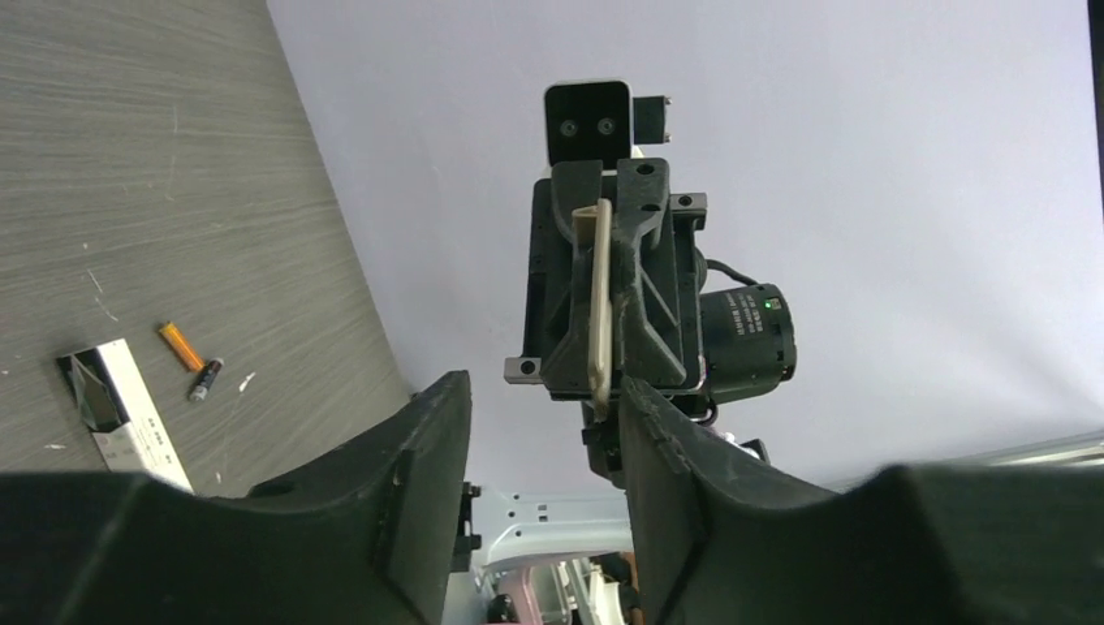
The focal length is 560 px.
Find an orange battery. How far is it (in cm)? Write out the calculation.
Pixel: (171, 331)
Edge pixels: (164, 326), (200, 371)
Apparent size = √((200 - 164)² + (371 - 326)²) = 58 px
True size ≈ 4.3 cm
Distance from the camera = focal length × true size / apparent size = 560 × 4.3 / 58 = 41.5 cm
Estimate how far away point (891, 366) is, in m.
0.771
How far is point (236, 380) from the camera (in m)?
0.488
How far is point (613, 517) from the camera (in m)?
0.533
